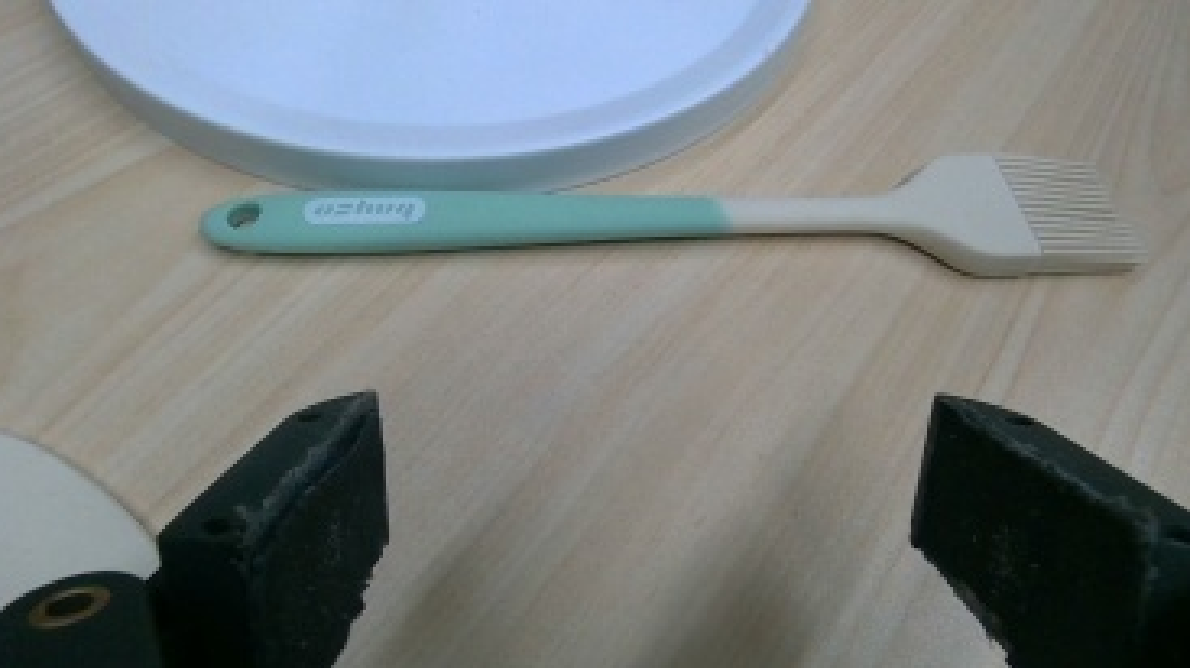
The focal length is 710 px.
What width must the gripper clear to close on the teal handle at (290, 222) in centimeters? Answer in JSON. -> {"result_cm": 1.2}
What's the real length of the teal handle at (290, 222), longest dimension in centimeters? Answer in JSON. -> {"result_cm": 10.9}
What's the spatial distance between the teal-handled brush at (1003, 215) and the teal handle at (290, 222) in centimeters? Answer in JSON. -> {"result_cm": 15.3}
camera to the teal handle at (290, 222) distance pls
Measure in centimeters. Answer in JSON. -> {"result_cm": 14.2}
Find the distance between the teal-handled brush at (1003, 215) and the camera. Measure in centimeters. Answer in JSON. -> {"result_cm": 15.6}
